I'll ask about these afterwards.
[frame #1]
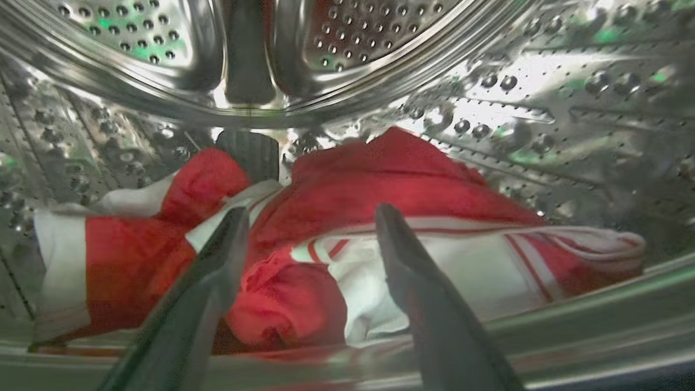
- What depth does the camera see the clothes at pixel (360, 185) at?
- 6.8 inches
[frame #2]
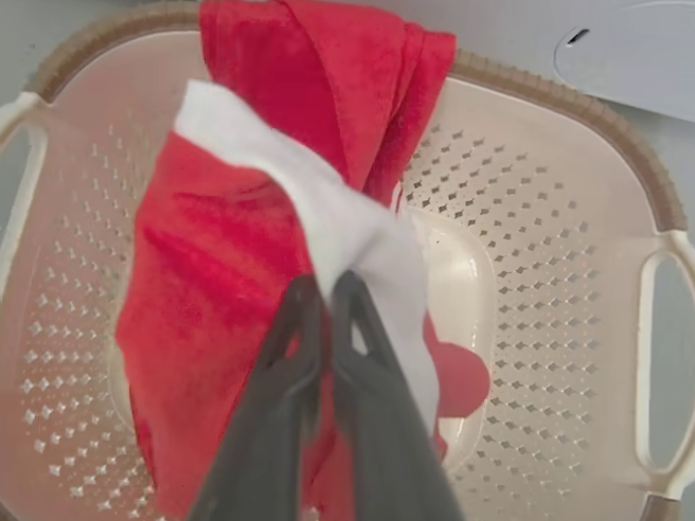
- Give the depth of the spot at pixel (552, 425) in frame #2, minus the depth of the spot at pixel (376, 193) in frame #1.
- 4.5 inches
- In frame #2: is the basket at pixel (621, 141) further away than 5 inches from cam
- yes
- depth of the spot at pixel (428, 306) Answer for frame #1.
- 2.9 inches
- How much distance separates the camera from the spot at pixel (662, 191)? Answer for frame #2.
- 9.6 inches
